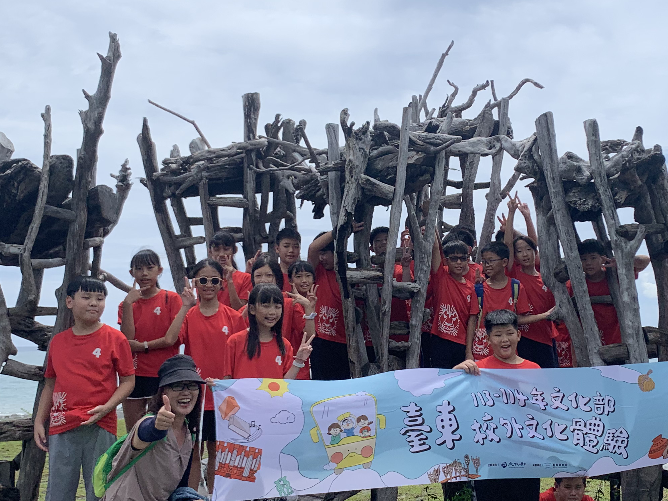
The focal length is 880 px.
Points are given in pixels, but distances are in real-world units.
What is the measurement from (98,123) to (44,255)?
1.12 meters

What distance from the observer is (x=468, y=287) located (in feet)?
23.4

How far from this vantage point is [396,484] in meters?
5.93

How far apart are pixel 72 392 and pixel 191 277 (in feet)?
5.81

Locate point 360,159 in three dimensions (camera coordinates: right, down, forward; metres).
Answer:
(0.22, -0.73, 7.11)

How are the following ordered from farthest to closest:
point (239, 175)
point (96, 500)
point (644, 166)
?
point (239, 175) > point (644, 166) > point (96, 500)

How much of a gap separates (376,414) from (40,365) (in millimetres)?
2556

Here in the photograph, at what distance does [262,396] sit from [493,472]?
161 cm

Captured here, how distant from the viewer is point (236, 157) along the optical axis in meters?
8.43

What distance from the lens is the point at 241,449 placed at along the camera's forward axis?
5.84 meters

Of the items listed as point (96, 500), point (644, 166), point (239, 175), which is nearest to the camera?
point (96, 500)

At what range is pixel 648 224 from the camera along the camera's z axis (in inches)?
279

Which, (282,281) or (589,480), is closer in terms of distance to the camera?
(282,281)

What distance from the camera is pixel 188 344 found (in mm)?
6464

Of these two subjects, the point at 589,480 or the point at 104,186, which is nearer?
the point at 104,186

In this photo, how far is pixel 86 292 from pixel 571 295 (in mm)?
3811

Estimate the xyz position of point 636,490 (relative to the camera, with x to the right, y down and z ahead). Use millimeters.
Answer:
(2436, 1939, 6890)

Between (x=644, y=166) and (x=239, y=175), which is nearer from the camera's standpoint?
(x=644, y=166)

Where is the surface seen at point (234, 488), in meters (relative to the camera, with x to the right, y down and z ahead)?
(-0.62, 1.52, 5.75)

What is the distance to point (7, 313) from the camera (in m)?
6.10

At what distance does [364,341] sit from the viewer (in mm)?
7504

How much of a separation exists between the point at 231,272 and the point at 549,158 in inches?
109

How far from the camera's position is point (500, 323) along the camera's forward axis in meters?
5.90
